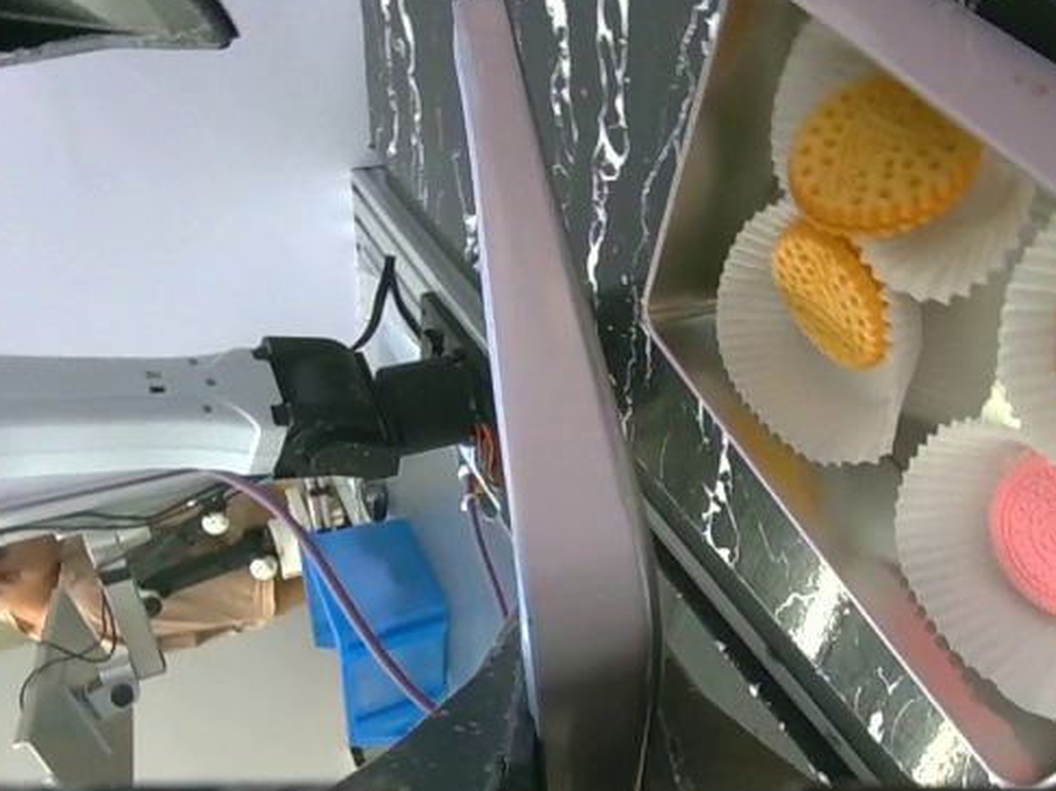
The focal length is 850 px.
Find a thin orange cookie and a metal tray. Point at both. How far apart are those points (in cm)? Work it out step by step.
Thin orange cookie: pixel (831, 294), depth ≈ 24.6 cm
Metal tray: pixel (1000, 92), depth ≈ 17.9 cm
Difference in the image plane ≈ 3.2 cm
Depth difference = 24.6 − 17.9 = 6.7 cm
Straight-line distance = √(difference in the image plane² + depth difference²) = √(3.2² + 6.7²) = 7.4 cm
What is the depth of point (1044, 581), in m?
0.224
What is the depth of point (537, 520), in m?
0.085
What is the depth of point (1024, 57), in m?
0.197
